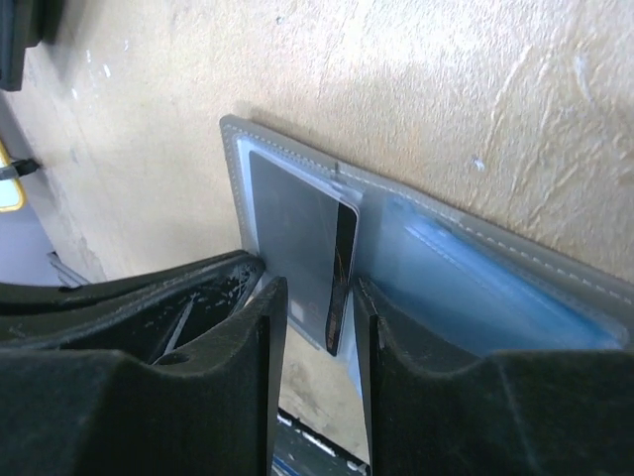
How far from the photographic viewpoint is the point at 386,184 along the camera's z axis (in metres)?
0.125

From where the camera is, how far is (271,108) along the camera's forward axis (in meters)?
0.147

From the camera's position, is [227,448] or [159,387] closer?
[159,387]

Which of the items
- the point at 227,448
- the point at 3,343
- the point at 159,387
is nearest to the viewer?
the point at 159,387

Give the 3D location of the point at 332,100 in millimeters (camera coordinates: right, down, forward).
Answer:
(3, -46, 126)

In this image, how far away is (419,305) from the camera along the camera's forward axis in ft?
0.443

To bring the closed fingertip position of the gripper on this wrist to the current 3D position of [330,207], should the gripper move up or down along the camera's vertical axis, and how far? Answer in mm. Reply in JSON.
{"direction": "up", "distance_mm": 29}

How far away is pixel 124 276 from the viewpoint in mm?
406

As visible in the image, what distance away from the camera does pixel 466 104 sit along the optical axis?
3.88 inches

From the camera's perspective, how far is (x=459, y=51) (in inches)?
3.70

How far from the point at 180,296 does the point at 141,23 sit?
0.129 metres

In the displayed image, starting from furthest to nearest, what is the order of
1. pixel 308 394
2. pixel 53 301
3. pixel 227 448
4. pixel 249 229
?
pixel 308 394 > pixel 249 229 > pixel 53 301 > pixel 227 448

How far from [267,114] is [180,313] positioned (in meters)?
0.090

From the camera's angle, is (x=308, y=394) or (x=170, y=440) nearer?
(x=170, y=440)

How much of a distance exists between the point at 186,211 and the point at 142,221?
0.082 metres

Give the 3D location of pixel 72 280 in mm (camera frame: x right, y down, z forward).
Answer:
(-400, 59, 615)

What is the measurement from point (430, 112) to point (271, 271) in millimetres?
109

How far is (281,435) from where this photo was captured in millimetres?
284

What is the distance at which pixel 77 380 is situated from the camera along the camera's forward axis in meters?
0.033

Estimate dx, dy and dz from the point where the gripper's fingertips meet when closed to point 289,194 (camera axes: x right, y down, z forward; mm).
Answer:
(-12, -35, 2)

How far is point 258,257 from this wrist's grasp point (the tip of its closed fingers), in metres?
0.051

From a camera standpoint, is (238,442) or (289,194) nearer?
(238,442)

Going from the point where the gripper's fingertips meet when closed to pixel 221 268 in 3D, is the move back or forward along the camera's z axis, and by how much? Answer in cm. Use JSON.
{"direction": "forward", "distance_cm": 2.4}

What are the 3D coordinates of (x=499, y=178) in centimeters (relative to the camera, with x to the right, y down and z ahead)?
(4.6, -1.7, 10.1)

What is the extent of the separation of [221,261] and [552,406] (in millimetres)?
159

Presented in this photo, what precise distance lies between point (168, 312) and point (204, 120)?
0.089 meters

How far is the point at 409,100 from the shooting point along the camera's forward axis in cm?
10.9
